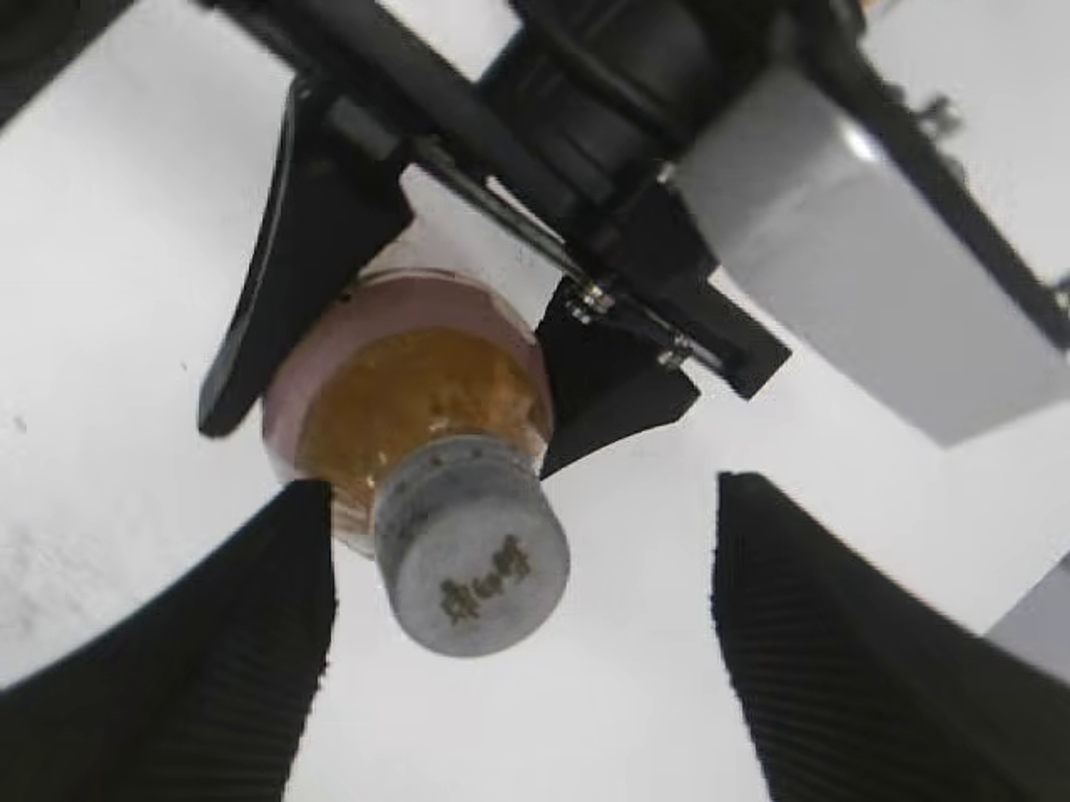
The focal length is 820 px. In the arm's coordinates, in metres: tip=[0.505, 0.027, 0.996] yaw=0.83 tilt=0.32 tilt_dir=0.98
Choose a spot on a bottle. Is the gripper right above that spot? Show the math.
Bottle: at (418, 393)
Going straight down, the gripper lands at: (505, 499)
Offset right in the image: about -0.007 m
Offset up in the image: about 0.006 m
Image right, in the arm's axes = (cos(yaw), sin(yaw)) = (cos(0.83), sin(0.83)) = (0.675, 0.738)
Image up, in the arm's axes = (-sin(yaw), cos(yaw)) = (-0.738, 0.675)
Move = offset right * image right + offset up * image up = -0.007 * (0.675, 0.738) + 0.006 * (-0.738, 0.675) = (-0.009, -0.001) m
Goal = tip + move = (0.505, 0.027) + (-0.009, -0.001) = (0.496, 0.026) m
Distance to move = sqrt((-0.009)^2 + (-0.001)^2) = 0.009 m
Lined up (within 0.02 m)? 0.009 < 0.02, so yes
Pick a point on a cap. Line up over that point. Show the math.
Cap: at (472, 543)
Going straight down, the gripper lands at: (505, 499)
Offset right in the image: about -0.007 m
Offset up in the image: about -0.005 m
Image right, in the arm's axes = (cos(yaw), sin(yaw)) = (cos(0.83), sin(0.83)) = (0.675, 0.738)
Image up, in the arm's axes = (-sin(yaw), cos(yaw)) = (-0.738, 0.675)
Move = offset right * image right + offset up * image up = -0.007 * (0.675, 0.738) + (-0.005) * (-0.738, 0.675) = (-0.001, -0.009) m
Goal = tip + move = (0.505, 0.027) + (-0.001, -0.009) = (0.504, 0.018) m
Distance to move = sqrt((-0.001)^2 + (-0.009)^2) = 0.009 m
Already lined up (within 0.02 m)? 0.009 < 0.02, so yes
